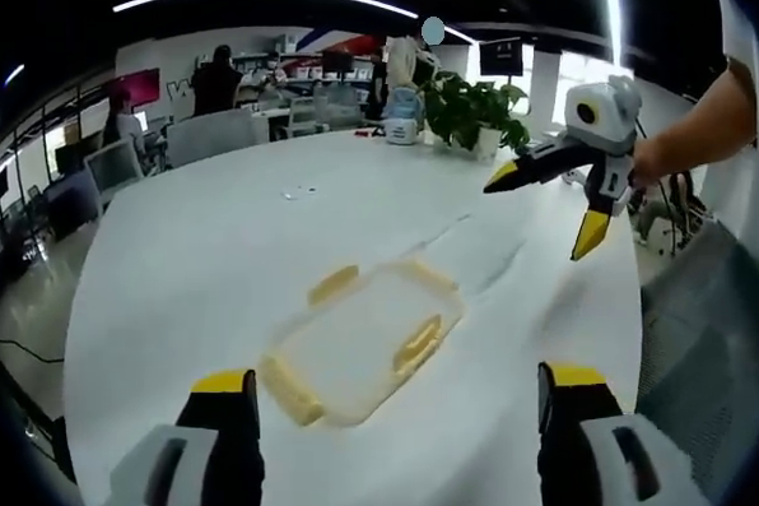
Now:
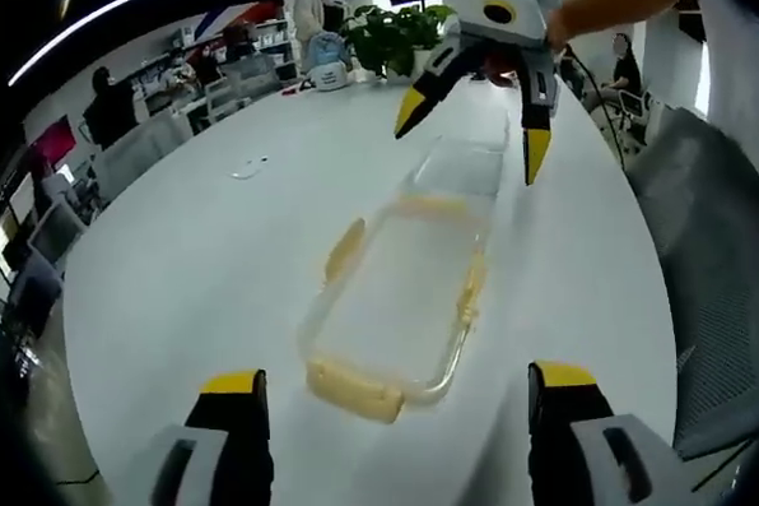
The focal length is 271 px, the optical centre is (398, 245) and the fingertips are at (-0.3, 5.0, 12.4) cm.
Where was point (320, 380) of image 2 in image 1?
[267, 370]
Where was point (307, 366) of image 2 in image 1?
[262, 356]
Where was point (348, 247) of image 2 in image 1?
[335, 284]
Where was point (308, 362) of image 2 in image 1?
[265, 354]
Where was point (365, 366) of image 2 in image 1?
[308, 378]
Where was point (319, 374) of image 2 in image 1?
[268, 365]
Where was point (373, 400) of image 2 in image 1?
[297, 401]
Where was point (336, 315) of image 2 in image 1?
[305, 332]
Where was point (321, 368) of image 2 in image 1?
[272, 362]
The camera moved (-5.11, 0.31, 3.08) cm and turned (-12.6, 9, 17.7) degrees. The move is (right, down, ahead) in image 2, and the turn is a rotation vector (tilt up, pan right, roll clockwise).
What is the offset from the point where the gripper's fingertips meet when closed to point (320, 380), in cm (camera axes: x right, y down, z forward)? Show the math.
Same point in image 1: (267, 370)
Lens distortion: too large to triangulate
Depth ≈ 15.1 cm
Right of the camera ≈ -4.9 cm
Down from the camera ≈ 8.5 cm
Offset = (right, down, depth) − fingertips = (-4.9, 8.5, 15.1) − (-0.3, 5.0, 12.4) = (-4.6, 3.5, 2.7) cm
Between the fingers? no
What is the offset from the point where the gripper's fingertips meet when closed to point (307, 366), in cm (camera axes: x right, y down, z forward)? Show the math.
Same point in image 1: (262, 356)
Lens distortion: too large to triangulate
Depth ≈ 15.4 cm
Right of the camera ≈ -5.8 cm
Down from the camera ≈ 7.7 cm
Offset = (right, down, depth) − fingertips = (-5.8, 7.7, 15.4) − (-0.3, 5.0, 12.4) = (-5.5, 2.7, 3.0) cm
Between the fingers? no
